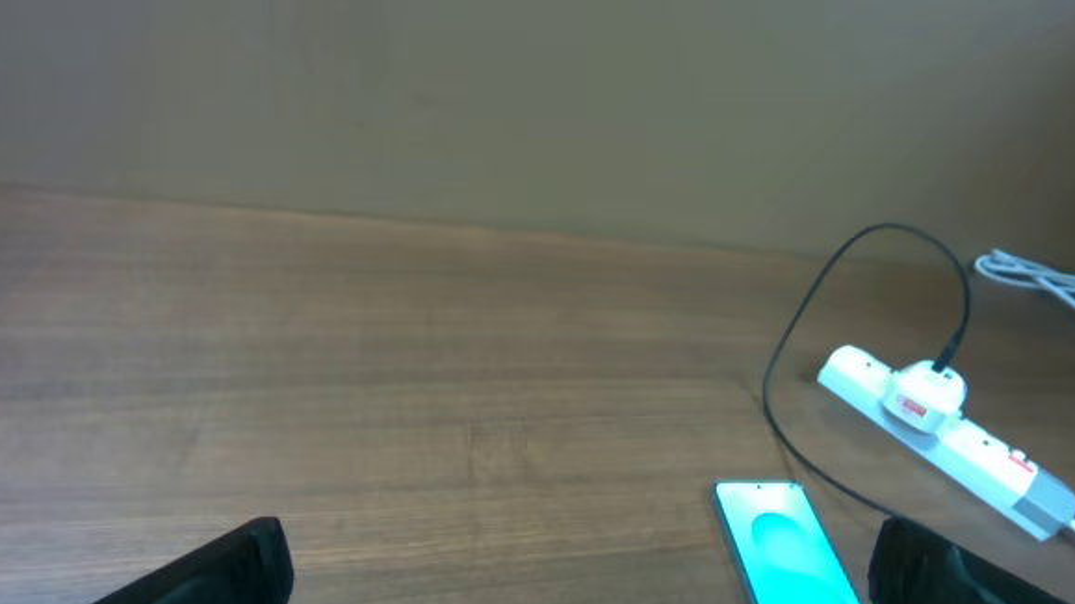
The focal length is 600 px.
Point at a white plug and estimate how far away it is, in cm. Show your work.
Pixel: (927, 393)
Edges: (913, 426), (935, 371)
Span in pixels = √((935 - 913)² + (426 - 371)²) = 59 px
Actual span ≈ 4.9 cm
Depth = focal length × actual span / span in pixels = 600 × 4.9 / 59 = 49.8 cm
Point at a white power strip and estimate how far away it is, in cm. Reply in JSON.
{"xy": [1025, 493], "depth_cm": 44.8}
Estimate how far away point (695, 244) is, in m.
0.72
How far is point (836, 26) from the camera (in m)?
0.59
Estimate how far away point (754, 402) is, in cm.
50.8
